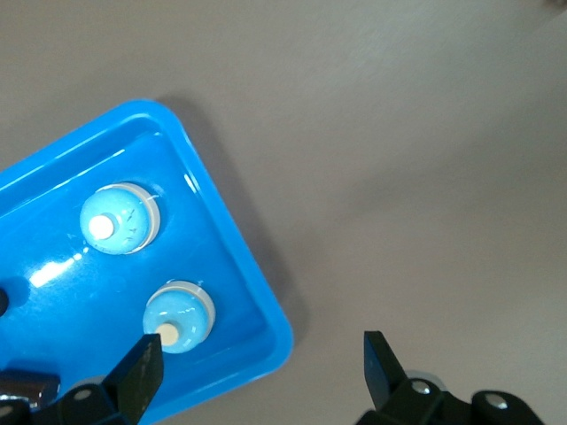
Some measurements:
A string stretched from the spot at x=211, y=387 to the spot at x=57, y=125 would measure 28.2 cm.
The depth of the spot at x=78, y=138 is 27.5 cm.
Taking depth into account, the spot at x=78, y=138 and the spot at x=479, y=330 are 40.3 cm apart.
